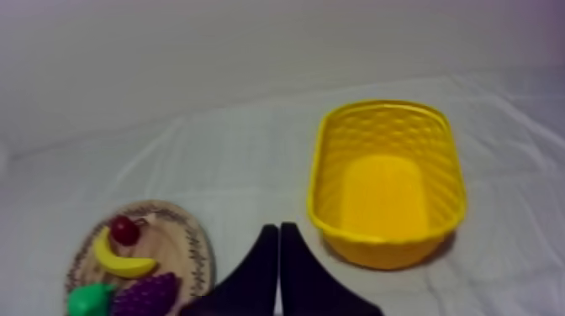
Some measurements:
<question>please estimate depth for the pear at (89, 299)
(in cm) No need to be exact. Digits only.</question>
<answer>39</answer>
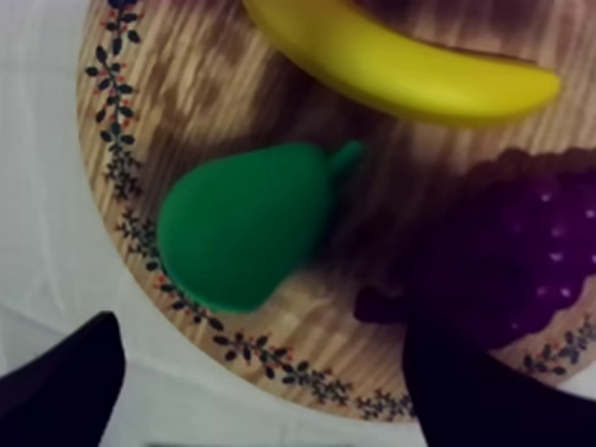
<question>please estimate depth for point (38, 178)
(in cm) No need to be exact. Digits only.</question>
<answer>24</answer>
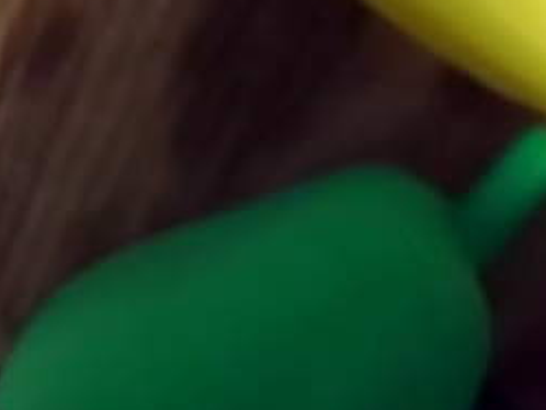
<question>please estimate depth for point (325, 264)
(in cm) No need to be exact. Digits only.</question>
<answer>10</answer>
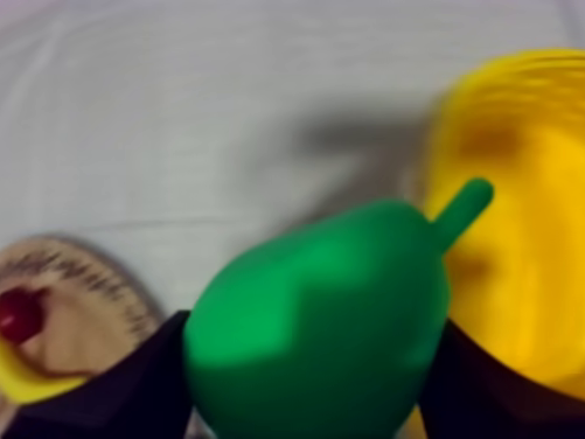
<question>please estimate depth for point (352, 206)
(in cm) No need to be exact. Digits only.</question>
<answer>31</answer>
